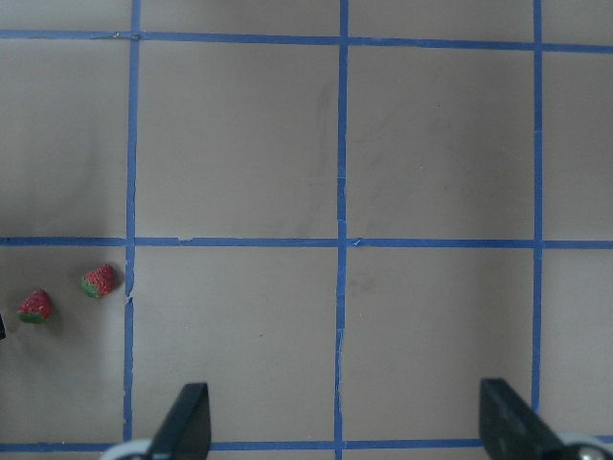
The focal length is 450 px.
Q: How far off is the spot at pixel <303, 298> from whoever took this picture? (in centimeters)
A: Approximately 51.9 cm.
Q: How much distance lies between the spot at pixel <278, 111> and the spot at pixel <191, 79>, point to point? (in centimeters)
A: Approximately 10.7 cm.
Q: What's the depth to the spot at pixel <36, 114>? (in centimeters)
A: Approximately 50.6 cm.
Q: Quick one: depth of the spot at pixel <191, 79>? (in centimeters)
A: Approximately 51.4 cm.
